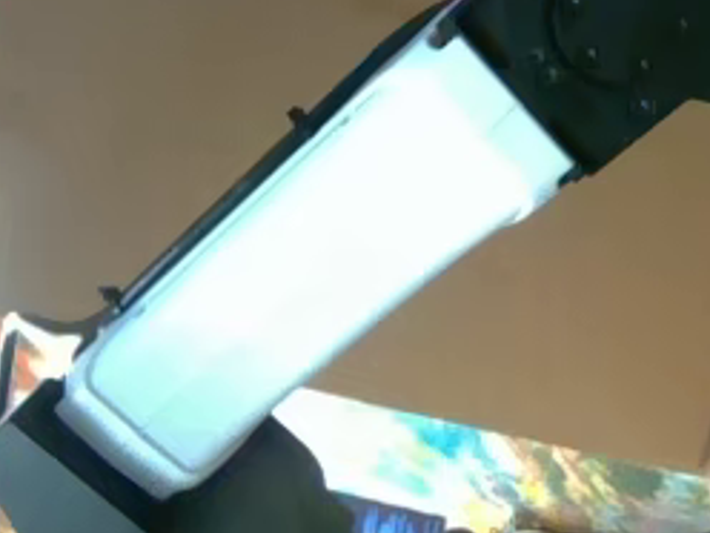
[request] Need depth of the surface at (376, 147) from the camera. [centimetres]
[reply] Roughly 25.7 centimetres.
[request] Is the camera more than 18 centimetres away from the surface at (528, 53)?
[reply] yes
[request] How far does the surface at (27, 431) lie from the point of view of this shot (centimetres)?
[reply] Depth: 30.4 centimetres.
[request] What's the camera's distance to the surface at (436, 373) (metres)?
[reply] About 0.921 metres from the camera.
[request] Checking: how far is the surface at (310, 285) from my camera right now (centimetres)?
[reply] The surface at (310, 285) sits about 28.0 centimetres away.
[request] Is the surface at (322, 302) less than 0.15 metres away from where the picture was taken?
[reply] no
